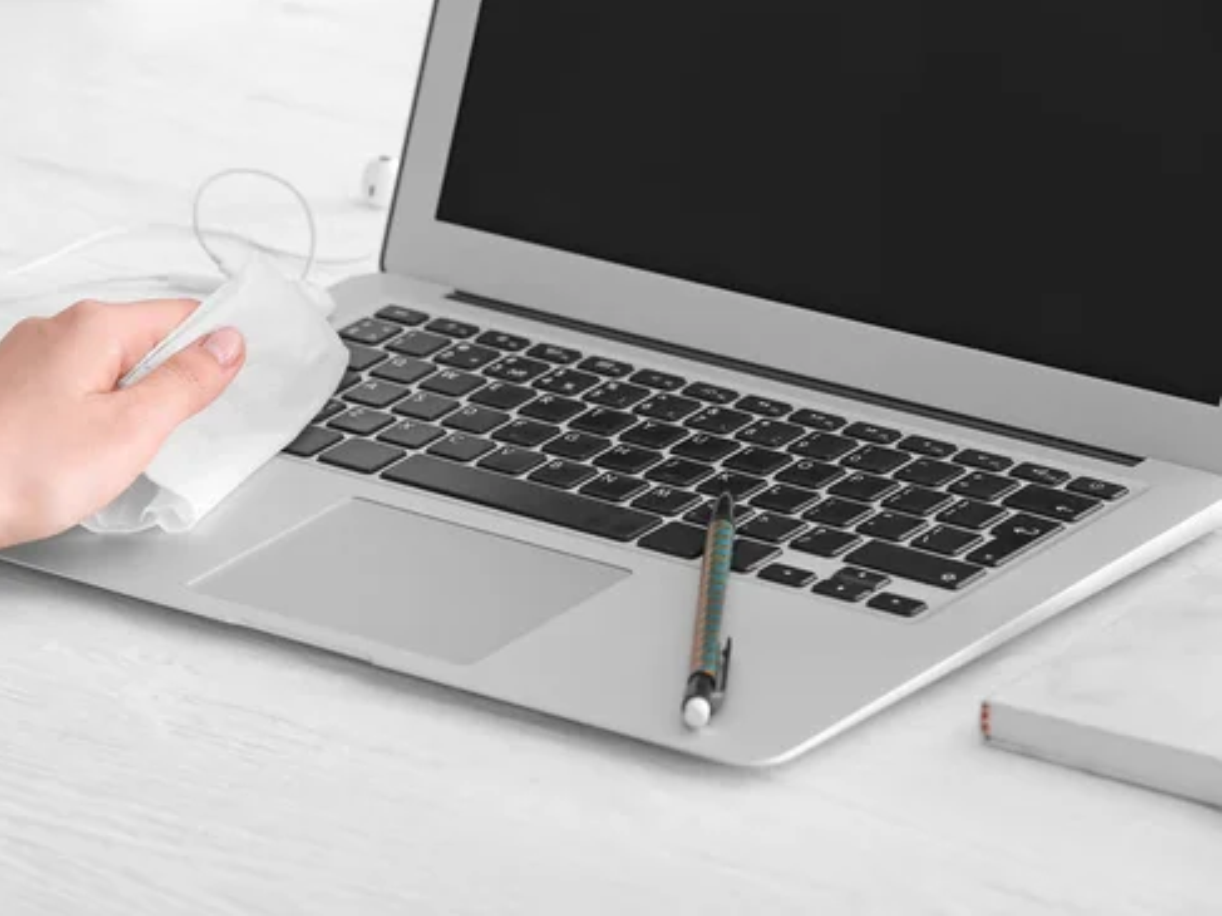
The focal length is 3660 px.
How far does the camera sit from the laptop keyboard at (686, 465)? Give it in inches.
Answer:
~47.2 inches
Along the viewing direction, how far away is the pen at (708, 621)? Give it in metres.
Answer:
~1.083 metres
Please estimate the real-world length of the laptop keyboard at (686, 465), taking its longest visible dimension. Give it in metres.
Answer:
~0.253 metres
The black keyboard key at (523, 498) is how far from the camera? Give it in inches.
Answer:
~46.5 inches
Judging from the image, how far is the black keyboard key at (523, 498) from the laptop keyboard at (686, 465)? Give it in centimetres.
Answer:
~5.8 centimetres
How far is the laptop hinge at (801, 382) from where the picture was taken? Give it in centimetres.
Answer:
~126.3 centimetres
